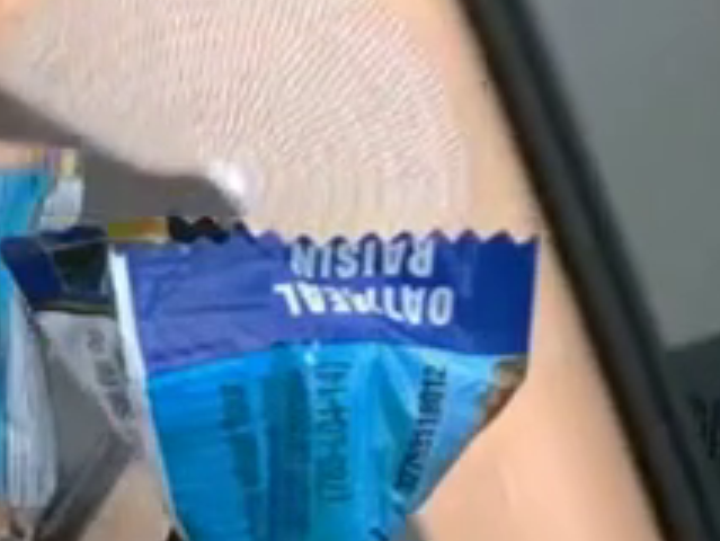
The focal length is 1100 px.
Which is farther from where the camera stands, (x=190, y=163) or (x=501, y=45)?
(x=501, y=45)

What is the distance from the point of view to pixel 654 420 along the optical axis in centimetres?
44.5

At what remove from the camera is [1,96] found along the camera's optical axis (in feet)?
1.143

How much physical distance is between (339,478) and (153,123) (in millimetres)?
350

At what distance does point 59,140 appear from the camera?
1.155ft

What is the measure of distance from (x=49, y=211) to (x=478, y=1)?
206 millimetres

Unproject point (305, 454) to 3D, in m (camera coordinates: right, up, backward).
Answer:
(-0.004, -0.014, -0.085)

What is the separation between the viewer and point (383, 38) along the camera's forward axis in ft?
1.504

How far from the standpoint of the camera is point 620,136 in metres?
1.526

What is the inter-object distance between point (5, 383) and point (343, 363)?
28.5cm

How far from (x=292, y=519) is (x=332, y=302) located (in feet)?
0.057

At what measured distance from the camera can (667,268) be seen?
1497mm

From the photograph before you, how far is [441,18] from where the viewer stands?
47.3 centimetres

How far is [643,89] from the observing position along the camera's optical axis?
1.556 metres

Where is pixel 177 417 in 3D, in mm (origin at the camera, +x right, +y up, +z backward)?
(-14, -11, -84)

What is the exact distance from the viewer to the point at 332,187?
0.435m

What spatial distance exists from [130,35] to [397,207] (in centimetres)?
12.4

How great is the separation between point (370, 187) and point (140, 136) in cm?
9.2

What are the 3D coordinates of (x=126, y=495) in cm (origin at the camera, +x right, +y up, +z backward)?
(-8.4, -8.0, -38.1)
